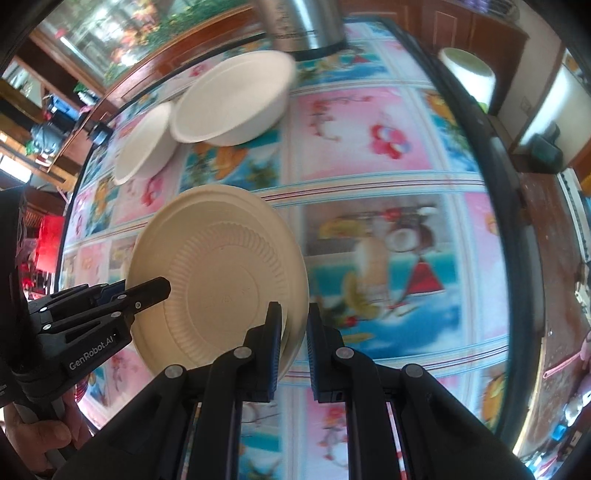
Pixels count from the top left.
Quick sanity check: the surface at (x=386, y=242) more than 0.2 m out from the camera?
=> nope
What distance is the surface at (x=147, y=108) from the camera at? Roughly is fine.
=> Maybe 35 cm.
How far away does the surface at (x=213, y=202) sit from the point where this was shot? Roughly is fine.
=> Depth: 15 cm.
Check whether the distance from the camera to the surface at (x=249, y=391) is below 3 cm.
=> nope
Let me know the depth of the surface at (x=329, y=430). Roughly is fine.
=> 14 cm.
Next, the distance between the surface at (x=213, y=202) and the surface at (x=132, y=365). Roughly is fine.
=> Just about 23 cm.
